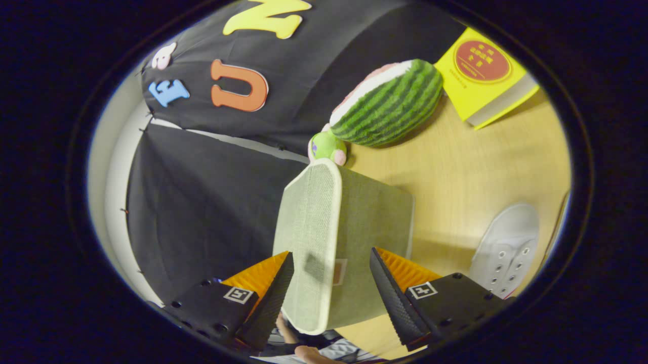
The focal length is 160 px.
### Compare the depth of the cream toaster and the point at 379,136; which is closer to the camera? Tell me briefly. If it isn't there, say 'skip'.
skip

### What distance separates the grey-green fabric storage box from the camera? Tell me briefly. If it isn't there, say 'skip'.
Somewhere near 178 millimetres.

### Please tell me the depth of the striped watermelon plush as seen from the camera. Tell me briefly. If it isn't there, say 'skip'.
About 216 millimetres from the camera.

